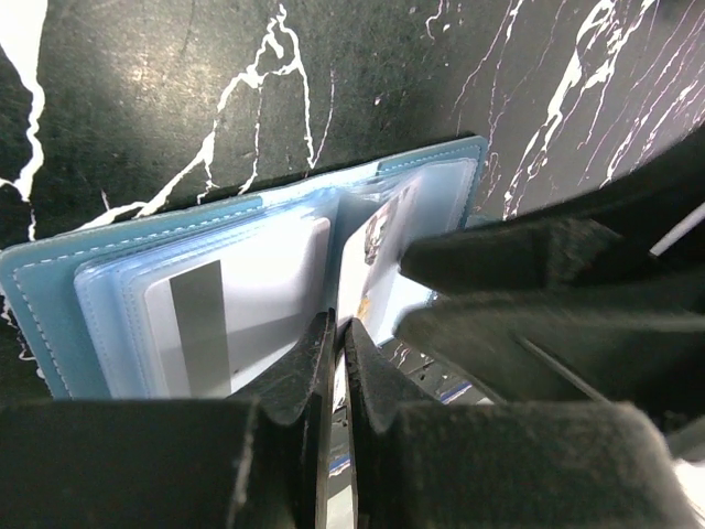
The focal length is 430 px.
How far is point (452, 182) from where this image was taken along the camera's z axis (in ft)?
0.546

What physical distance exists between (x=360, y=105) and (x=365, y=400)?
0.270ft

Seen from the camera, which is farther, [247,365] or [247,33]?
[247,365]

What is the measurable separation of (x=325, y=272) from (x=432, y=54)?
0.240ft

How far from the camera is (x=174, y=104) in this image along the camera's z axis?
8.8 cm

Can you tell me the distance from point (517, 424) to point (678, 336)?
4.57 inches

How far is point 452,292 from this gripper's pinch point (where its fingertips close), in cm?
5.0

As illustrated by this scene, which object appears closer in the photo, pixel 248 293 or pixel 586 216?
pixel 248 293

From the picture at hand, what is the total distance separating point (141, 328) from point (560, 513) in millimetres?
97

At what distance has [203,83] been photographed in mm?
89

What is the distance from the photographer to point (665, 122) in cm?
32.0

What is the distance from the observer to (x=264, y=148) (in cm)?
10.8

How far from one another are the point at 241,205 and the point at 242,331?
0.037 meters

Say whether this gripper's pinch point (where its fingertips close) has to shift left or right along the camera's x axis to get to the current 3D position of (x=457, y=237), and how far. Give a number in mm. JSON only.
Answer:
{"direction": "right", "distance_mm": 44}

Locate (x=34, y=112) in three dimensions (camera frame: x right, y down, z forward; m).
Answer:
(-0.054, -0.027, 0.074)

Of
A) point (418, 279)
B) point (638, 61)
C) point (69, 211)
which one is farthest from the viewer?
point (638, 61)

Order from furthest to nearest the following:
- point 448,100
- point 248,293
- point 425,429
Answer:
1. point 448,100
2. point 248,293
3. point 425,429

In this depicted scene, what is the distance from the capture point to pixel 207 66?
0.288 ft

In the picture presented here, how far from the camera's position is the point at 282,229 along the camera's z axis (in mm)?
118

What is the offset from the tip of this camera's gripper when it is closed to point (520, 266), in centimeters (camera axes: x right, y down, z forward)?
(6.8, -1.9, 1.3)

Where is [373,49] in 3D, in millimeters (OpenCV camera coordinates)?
(8, -57, 112)

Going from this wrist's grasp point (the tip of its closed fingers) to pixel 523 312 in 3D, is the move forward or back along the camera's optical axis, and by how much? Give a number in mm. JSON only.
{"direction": "back", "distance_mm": 27}

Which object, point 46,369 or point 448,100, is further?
point 448,100

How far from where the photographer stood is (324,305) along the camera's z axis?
0.484 ft

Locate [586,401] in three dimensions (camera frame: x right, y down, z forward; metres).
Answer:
(0.075, 0.042, 0.133)

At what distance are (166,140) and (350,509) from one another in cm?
40.0

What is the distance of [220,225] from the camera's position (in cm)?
10.9
